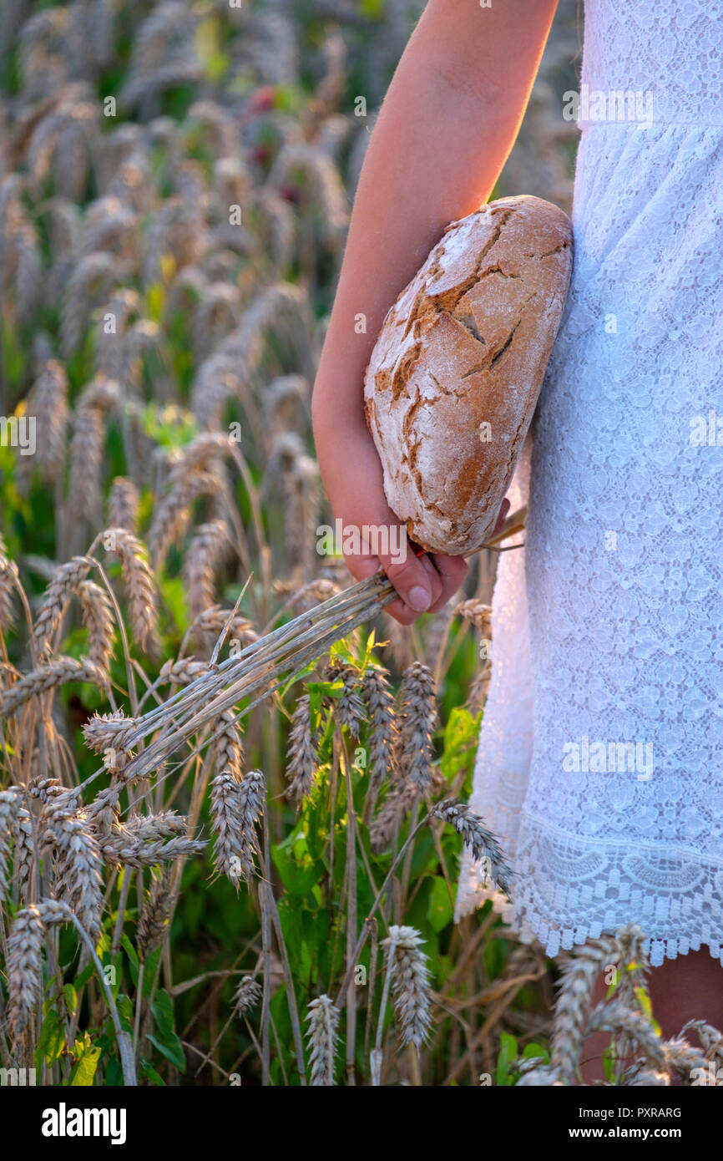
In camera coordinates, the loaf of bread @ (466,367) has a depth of 104.0 cm.
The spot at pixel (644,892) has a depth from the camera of 103.6 cm.
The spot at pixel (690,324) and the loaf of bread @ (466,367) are 14.1 cm apart.
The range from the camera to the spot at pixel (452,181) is 109.7 cm.
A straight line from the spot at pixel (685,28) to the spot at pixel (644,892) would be 53.7 cm long.
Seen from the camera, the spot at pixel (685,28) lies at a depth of 101.2 cm.
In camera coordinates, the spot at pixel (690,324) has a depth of 101.1 cm.
